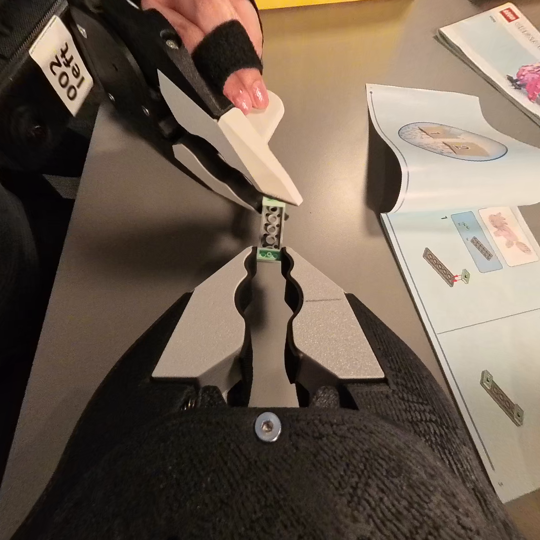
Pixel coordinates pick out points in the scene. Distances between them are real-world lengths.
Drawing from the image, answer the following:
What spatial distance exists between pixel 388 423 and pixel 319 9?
0.428 meters

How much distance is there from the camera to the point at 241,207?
188 mm

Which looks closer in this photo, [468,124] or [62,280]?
[62,280]

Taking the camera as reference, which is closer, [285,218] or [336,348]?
[336,348]

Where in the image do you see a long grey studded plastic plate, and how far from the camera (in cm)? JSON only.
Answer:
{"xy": [271, 226], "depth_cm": 15.6}

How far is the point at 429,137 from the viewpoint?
0.675 ft

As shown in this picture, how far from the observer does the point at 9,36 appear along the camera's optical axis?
0.361 feet

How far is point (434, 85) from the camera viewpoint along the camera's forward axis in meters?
0.251

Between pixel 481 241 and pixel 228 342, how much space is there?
23.0 centimetres

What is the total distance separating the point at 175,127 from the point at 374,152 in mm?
175

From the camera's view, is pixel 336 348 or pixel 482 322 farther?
pixel 482 322

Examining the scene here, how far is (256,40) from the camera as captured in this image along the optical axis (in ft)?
0.488

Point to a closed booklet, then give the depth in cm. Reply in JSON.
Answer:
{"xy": [496, 44], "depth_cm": 27.7}

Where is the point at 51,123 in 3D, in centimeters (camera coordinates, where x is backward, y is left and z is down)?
(-13.4, 13.0, -8.7)

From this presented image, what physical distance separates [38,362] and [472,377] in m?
0.286

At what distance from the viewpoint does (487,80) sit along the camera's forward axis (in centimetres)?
26.0

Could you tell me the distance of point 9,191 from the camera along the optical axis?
278mm

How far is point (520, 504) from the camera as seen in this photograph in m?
0.135

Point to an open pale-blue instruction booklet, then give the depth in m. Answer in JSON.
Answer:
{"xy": [438, 292], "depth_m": 0.174}

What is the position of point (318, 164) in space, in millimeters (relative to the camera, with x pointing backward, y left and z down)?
(-206, -44, -96)

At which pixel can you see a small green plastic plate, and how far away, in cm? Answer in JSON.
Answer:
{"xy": [269, 255], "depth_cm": 14.7}
